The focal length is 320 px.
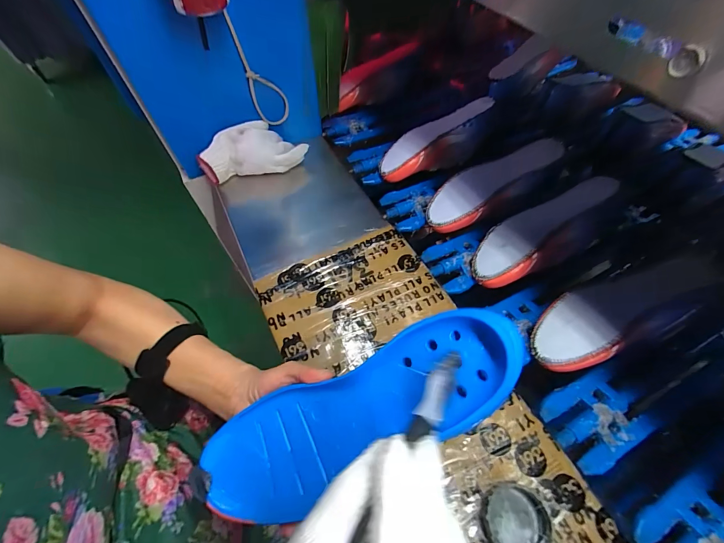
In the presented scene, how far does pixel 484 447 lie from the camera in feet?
1.191

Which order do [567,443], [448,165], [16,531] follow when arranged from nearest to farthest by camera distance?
[16,531]
[567,443]
[448,165]

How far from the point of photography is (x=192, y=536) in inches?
11.38

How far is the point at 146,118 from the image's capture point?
1.814 ft

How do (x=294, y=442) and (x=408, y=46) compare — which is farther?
(x=408, y=46)

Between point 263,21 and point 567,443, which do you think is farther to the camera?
point 263,21

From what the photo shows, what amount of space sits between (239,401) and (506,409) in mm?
302

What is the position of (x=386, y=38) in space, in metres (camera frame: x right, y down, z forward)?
(0.056, -0.528, 0.728)

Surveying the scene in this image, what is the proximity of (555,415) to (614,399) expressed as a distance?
0.264 ft

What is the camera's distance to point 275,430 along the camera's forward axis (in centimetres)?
28.5

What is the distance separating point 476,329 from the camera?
0.783 ft

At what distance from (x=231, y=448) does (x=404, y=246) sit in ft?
1.150

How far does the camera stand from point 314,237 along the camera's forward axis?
0.805 metres

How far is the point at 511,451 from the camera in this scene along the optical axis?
359 millimetres

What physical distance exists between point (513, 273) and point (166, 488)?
0.480 meters

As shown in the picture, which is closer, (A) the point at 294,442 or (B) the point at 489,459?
(A) the point at 294,442

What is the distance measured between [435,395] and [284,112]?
578mm

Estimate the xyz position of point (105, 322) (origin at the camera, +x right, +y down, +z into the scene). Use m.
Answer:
(-0.274, 0.055, 0.342)

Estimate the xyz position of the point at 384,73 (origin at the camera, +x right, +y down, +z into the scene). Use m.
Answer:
(0.052, -0.450, 0.730)

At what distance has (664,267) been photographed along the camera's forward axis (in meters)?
0.436

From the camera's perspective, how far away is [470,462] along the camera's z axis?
355mm

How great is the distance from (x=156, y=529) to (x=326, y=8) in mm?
725

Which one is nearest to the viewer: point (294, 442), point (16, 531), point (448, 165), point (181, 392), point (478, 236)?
point (16, 531)
